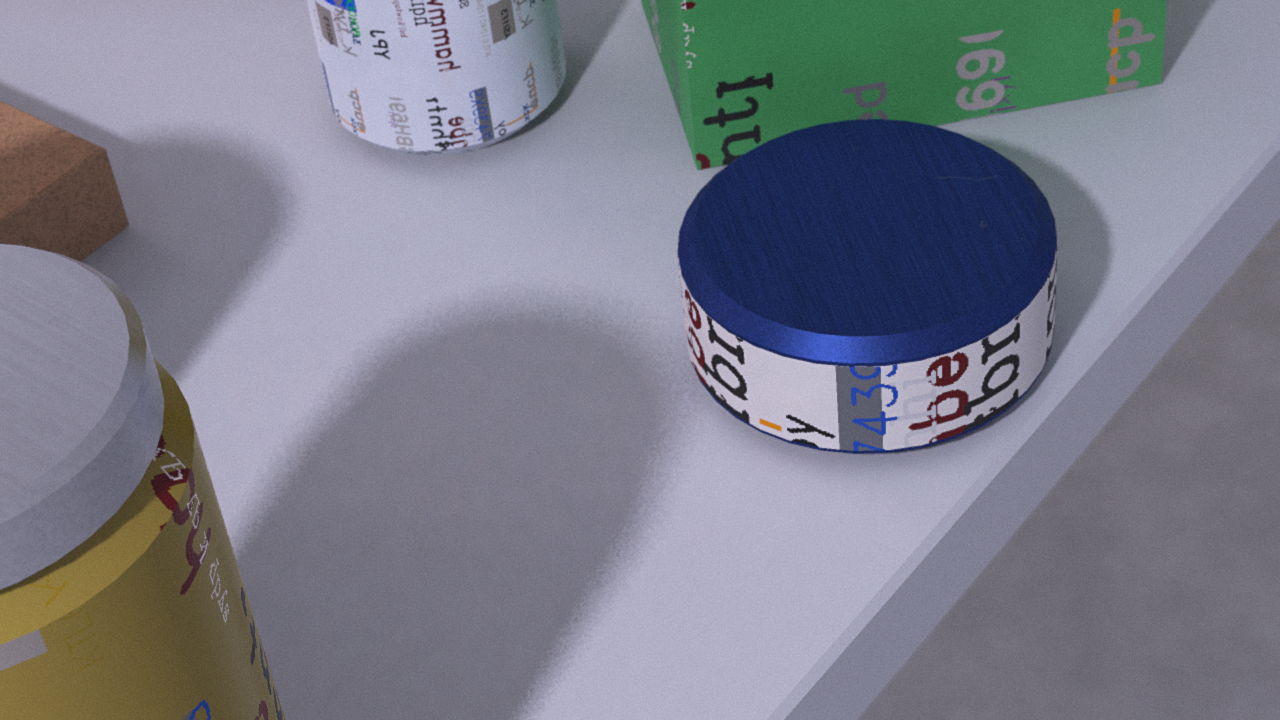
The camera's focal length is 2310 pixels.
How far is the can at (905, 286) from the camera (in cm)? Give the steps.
Physical span ≈ 8.2 cm
Endpoints: (681, 286), (1055, 286)
Span in pixels = 1055 - 681 = 374 px
Distance = focal length * physical span / span in pixels = 2310 * 8.2 / 374 = 50.6 cm
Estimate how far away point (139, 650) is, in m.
0.33
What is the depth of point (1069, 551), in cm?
144.3
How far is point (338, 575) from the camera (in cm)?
50.1
